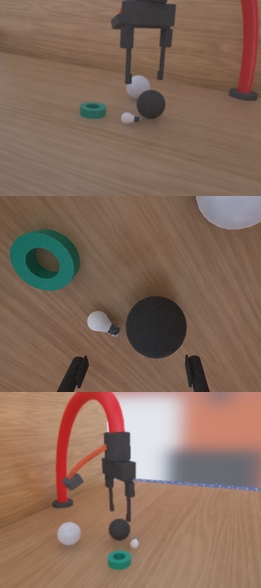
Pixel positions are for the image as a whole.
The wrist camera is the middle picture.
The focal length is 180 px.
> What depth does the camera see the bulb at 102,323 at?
22.1 cm
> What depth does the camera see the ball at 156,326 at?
16.9 cm
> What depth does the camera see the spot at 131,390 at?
31.2 cm
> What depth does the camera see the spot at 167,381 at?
29.6 cm
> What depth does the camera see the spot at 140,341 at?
17.6 cm
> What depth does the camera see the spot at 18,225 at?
19.5 cm
